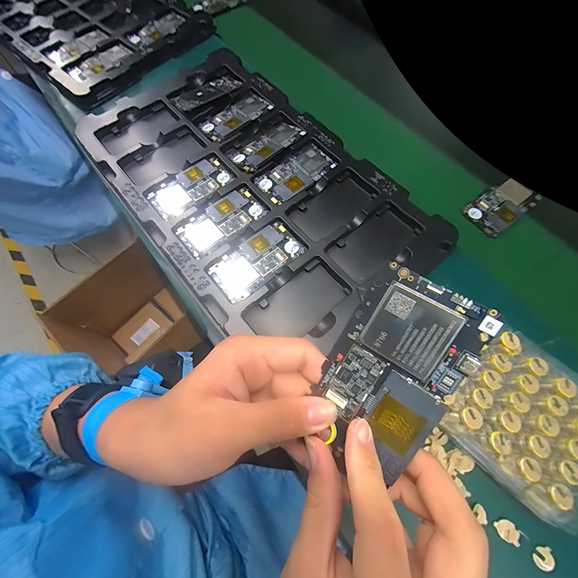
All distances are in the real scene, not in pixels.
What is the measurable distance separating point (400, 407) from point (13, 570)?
0.241 metres

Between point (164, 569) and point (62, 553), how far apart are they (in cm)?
12.6

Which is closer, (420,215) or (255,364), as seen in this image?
(255,364)

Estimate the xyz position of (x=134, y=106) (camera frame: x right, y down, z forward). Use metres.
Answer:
(-0.285, -0.335, 0.485)

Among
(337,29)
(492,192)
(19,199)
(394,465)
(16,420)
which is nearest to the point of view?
(394,465)

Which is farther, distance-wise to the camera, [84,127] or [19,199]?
[19,199]

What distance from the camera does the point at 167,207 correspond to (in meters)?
0.400

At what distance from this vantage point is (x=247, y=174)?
0.418 meters

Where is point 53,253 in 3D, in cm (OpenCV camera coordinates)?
(-106.0, -15.8, 116.9)

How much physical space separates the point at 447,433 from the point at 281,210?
1.129ft

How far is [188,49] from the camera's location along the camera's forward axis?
0.573 meters

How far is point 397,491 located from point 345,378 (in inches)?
2.79

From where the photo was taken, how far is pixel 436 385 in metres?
0.147

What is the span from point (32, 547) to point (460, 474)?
0.366 m

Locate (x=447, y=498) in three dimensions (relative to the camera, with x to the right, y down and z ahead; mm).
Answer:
(78, 104, 131)

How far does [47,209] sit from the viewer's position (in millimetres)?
808

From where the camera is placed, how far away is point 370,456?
0.142m

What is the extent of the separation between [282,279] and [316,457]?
0.776ft

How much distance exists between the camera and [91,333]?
2.672ft

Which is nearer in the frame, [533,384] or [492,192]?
[533,384]

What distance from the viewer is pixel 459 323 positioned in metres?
0.142

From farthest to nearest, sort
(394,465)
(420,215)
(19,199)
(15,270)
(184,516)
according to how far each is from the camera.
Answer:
(15,270) → (19,199) → (420,215) → (184,516) → (394,465)

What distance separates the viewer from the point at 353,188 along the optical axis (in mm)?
408
